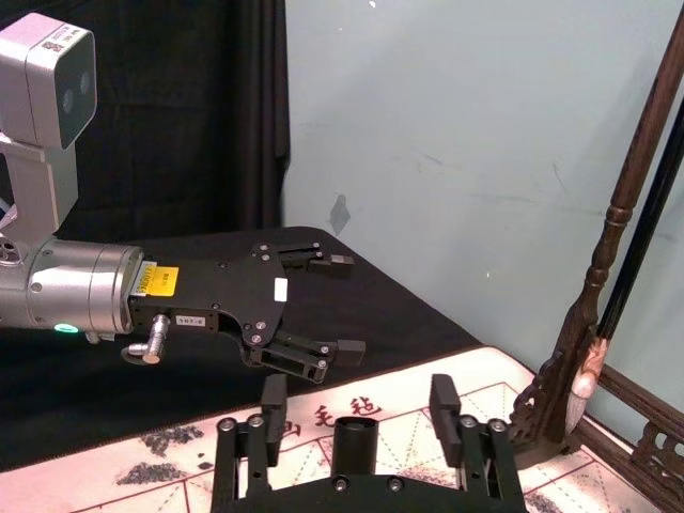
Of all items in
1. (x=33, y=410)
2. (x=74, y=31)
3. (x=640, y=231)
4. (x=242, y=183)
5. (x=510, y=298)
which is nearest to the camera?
(x=74, y=31)

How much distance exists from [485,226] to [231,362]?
0.305m

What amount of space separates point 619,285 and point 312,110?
629 millimetres

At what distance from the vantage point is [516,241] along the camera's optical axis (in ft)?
1.423

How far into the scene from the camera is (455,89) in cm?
47.7

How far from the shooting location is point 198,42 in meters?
0.750

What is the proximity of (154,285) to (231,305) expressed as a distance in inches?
1.93

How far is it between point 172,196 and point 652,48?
74.7cm

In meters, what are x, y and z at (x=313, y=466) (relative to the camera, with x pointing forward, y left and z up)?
(0.307, 0.019, -0.154)

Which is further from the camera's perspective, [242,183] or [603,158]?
[242,183]

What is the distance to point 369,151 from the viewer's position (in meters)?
0.631

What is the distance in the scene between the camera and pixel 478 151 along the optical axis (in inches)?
18.23

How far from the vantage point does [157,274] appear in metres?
0.267

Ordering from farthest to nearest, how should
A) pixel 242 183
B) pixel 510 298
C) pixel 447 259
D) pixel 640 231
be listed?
pixel 242 183
pixel 447 259
pixel 510 298
pixel 640 231

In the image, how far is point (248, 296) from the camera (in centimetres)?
26.8

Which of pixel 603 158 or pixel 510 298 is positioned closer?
pixel 603 158

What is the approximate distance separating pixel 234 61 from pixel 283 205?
0.982ft

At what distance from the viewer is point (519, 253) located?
431 mm

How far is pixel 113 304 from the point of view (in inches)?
9.58

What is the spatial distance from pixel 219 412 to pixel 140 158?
57.0 cm

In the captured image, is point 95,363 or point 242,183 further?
point 242,183

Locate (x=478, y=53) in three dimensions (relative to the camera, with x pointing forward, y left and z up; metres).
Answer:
(0.444, -0.148, 0.215)

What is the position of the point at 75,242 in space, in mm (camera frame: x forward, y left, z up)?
(260, 164, 9)
